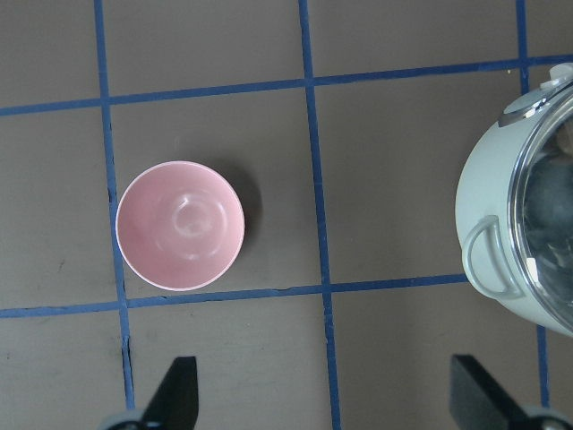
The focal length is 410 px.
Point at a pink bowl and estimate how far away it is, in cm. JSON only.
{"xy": [180, 221], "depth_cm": 47.9}
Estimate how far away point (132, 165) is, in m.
0.486
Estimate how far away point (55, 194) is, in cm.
49.0
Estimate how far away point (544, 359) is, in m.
0.471
